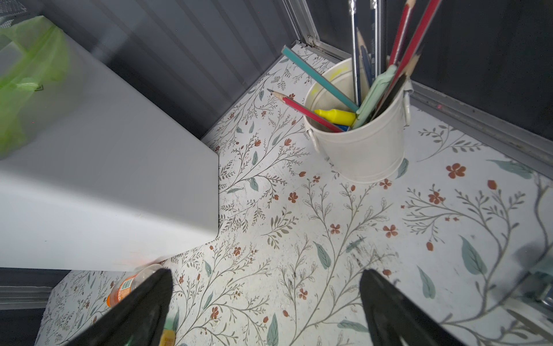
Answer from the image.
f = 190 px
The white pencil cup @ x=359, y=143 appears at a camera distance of 18.8cm.
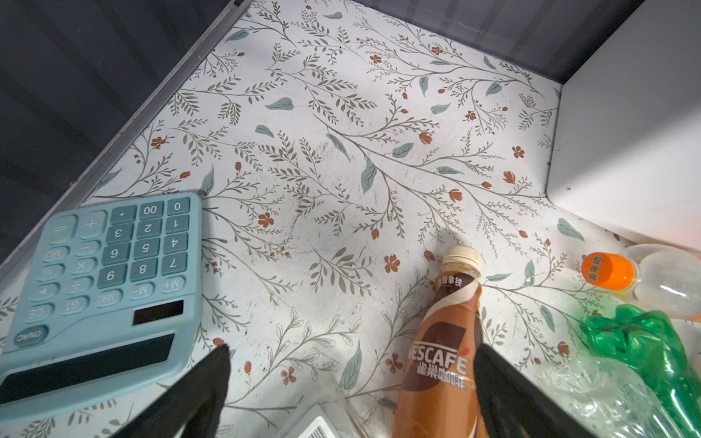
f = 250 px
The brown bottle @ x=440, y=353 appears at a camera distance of 17.2cm.
